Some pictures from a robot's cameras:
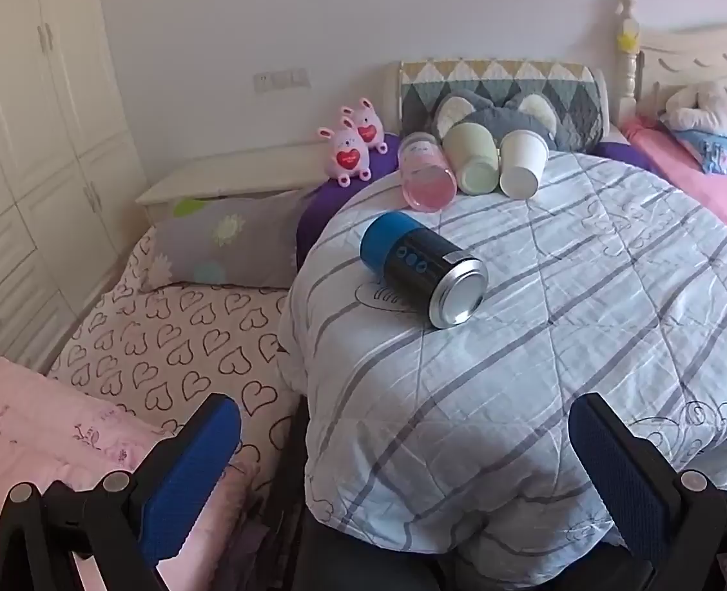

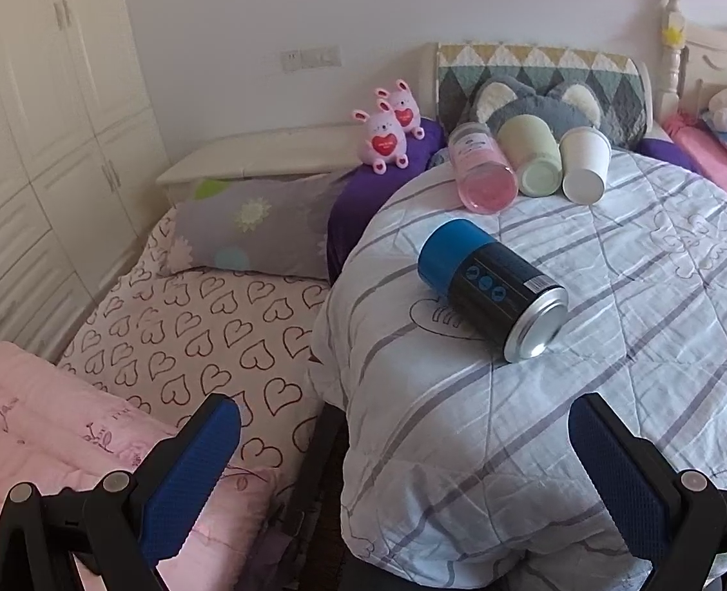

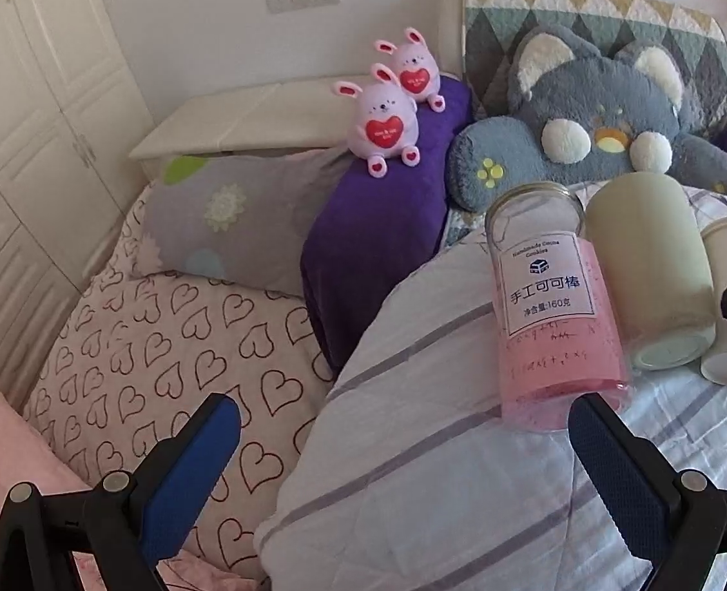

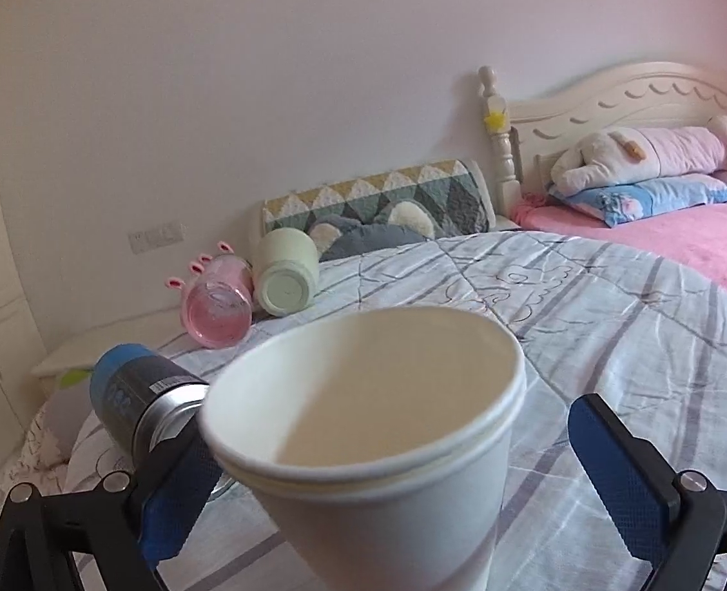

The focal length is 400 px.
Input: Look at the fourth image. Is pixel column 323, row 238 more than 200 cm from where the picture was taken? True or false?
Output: False
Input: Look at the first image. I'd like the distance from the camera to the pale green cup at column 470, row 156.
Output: Around 48.0 cm.
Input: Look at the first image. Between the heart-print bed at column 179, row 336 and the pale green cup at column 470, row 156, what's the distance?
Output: Close to 93.0 cm.
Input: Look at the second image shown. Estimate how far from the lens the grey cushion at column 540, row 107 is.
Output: It's roughly 91.0 cm from the lens.
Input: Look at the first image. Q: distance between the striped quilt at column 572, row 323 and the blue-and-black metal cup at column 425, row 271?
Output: Around 13.7 cm.
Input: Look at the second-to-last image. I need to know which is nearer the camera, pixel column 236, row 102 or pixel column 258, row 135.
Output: Going with pixel column 258, row 135.
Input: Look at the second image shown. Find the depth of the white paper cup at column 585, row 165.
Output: 39.1 cm.
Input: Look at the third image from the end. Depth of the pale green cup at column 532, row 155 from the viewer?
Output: 40.7 cm.
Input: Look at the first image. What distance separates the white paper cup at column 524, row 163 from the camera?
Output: It's roughly 46.4 cm from the lens.
